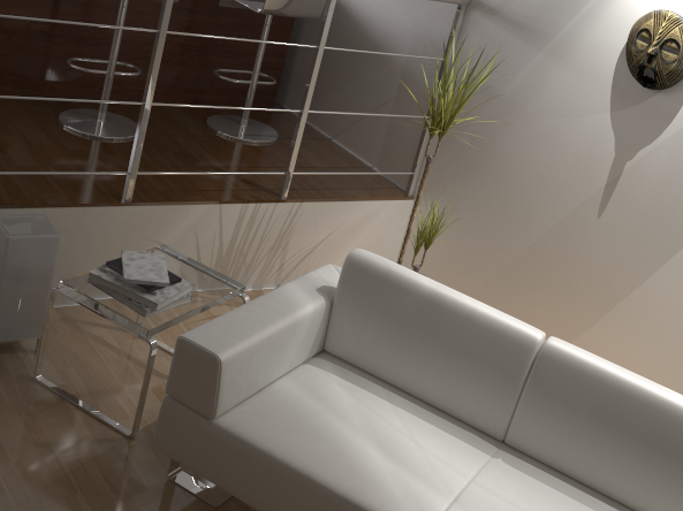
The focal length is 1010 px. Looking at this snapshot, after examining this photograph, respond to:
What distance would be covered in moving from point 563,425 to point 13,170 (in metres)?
2.39

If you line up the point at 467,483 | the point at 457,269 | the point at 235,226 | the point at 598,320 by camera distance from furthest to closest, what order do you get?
1. the point at 457,269
2. the point at 235,226
3. the point at 598,320
4. the point at 467,483

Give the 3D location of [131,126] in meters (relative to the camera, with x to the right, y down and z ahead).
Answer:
(-1.02, -0.63, 4.94)

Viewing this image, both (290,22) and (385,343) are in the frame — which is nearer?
(385,343)

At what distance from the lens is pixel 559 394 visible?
10.5 ft

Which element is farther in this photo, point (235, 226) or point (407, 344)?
point (235, 226)

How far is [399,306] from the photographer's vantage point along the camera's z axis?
3408 millimetres

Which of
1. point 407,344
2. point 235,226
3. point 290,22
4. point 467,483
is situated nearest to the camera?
point 467,483

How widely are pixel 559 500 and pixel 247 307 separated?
111 centimetres

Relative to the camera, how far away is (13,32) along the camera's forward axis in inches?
191

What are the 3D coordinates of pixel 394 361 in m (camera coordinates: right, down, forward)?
(0.18, 0.35, 3.42)

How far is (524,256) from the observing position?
4482 millimetres

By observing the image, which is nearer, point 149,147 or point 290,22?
point 149,147

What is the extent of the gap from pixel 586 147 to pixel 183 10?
7.67 feet

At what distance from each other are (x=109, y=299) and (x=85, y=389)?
407 mm

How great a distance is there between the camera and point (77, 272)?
4.16 meters

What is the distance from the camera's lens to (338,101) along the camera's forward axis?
18.1 ft

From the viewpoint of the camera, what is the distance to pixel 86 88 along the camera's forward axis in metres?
5.19

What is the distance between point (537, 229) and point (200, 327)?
1849 millimetres

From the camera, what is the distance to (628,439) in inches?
122

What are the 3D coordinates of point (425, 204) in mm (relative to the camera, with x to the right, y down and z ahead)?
(416, -254, 4992)

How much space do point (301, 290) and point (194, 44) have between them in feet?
7.82

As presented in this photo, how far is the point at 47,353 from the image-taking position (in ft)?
12.7
